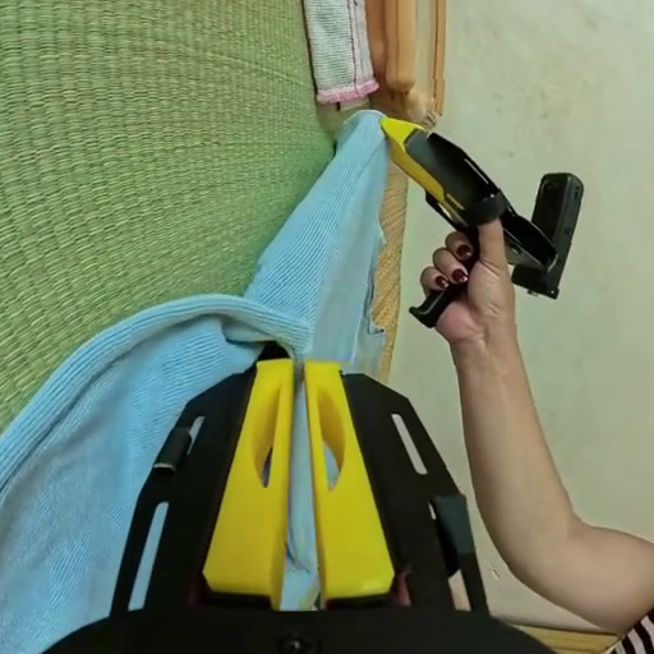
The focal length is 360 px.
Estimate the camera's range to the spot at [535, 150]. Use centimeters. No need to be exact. Approximately 69 centimeters.
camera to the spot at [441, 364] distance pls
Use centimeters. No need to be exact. Approximately 100 centimeters.
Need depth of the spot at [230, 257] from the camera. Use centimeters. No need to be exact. Approximately 26 centimeters.
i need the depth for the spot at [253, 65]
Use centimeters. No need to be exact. Approximately 22 centimeters.
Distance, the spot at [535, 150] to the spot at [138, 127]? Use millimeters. Approximately 828 millimeters.
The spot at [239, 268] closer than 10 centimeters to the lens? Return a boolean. False
